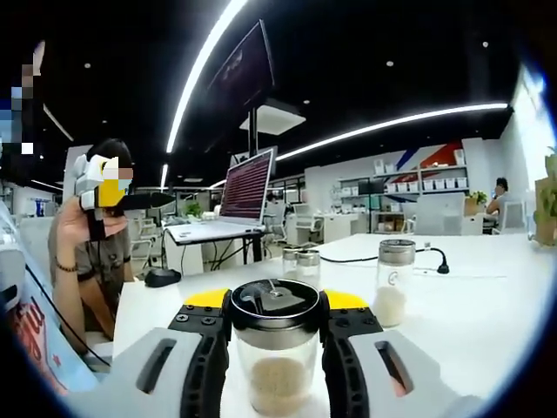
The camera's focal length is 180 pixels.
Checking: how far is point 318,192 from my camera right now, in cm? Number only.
563.2
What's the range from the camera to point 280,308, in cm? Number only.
8.3
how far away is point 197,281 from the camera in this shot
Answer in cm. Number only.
40.1
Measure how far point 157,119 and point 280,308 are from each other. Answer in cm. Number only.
377.6
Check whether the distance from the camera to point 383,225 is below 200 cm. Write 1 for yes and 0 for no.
0
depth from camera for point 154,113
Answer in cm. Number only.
239.4
